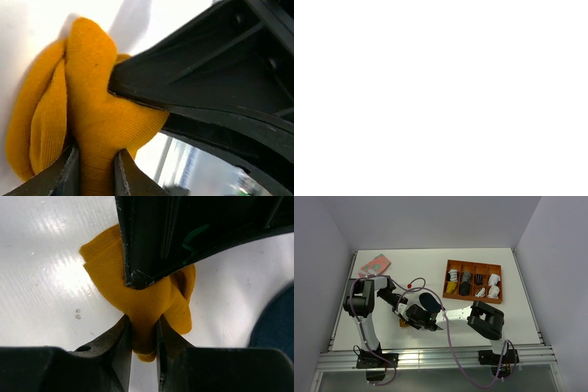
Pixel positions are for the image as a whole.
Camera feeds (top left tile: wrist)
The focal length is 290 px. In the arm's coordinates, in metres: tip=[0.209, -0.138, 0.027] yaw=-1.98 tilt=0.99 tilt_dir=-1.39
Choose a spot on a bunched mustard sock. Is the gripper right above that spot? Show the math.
Bunched mustard sock: at (97, 102)
Spot straight below the gripper: (65, 135)
Offset right in the picture: about -0.009 m, ignoring height (the point only appears right of the landing spot because of the viewpoint)
Offset up in the picture: about 0.030 m
Picture right, in the arm's axes = (cos(yaw), sin(yaw)) = (cos(-1.98), sin(-1.98)) = (-0.398, -0.917)
Picture up, in the arm's axes = (-sin(yaw), cos(yaw)) = (0.917, -0.398)
Move = offset right * picture right + offset up * picture up = -0.009 * (-0.398, -0.917) + 0.030 * (0.917, -0.398) = (0.031, -0.004) m
Target = tip + move = (0.209, -0.138) + (0.031, -0.004) = (0.240, -0.142) m
Distance to move = sqrt(0.031^2 + (-0.004)^2) = 0.031 m
Lined up (within 0.02 m)? 0.031 >= 0.02, so no
